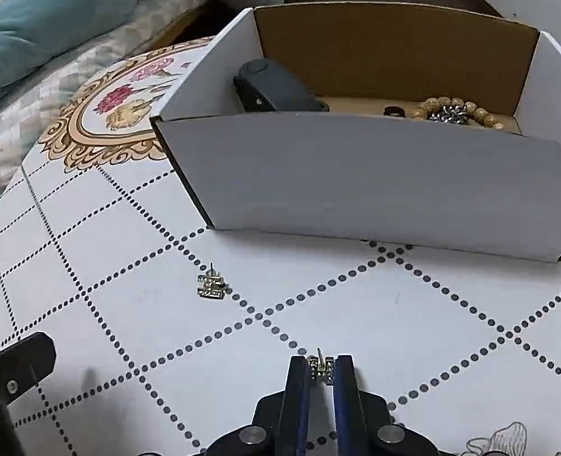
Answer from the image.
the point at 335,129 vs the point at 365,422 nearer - the point at 365,422
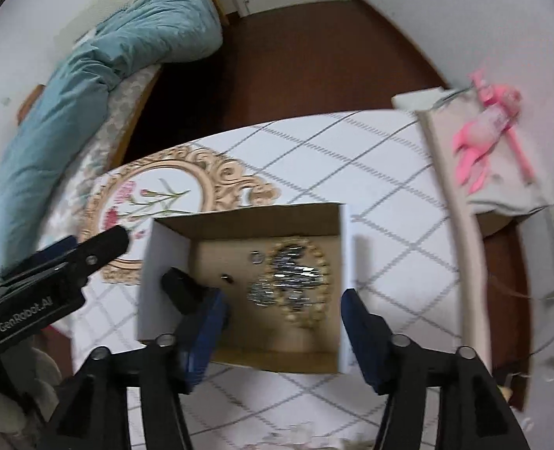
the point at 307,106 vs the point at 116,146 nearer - the point at 116,146
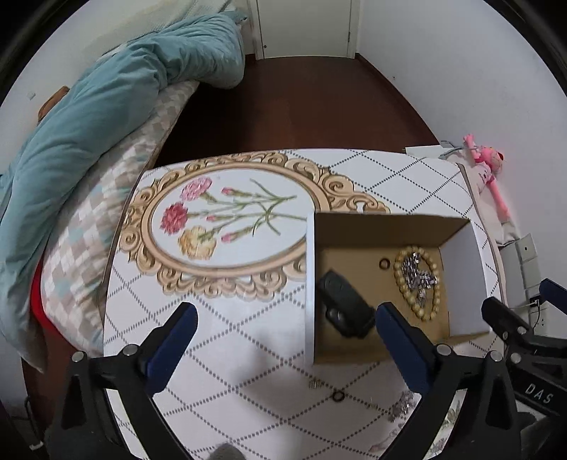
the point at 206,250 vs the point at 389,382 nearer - the point at 389,382
